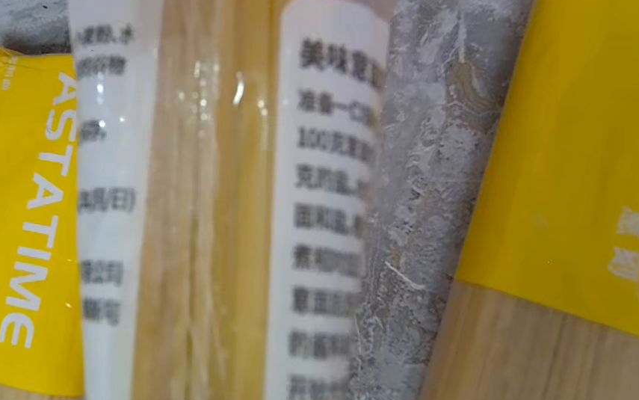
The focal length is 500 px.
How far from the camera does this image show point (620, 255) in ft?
0.66

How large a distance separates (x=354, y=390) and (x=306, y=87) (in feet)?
0.59

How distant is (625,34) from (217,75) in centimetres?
19.9

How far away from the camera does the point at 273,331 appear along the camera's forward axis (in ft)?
0.21

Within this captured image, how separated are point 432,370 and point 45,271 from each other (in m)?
0.16

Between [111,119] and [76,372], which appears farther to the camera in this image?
[76,372]

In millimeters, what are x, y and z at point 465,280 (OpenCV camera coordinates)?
(53, 29, 213)

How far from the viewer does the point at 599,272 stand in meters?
0.20

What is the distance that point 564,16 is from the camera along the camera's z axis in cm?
22.5

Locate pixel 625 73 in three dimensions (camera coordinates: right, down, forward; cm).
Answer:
(10.6, -4.3, 21.3)

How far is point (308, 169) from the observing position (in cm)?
6.5

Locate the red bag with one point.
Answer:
(206, 132)

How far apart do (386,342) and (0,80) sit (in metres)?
0.21

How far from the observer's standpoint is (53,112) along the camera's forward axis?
20.9cm

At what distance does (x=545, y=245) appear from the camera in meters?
0.20

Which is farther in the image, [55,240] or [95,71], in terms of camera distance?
[55,240]

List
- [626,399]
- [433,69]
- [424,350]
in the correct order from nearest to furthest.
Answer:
1. [626,399]
2. [424,350]
3. [433,69]

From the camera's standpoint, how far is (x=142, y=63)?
61 millimetres
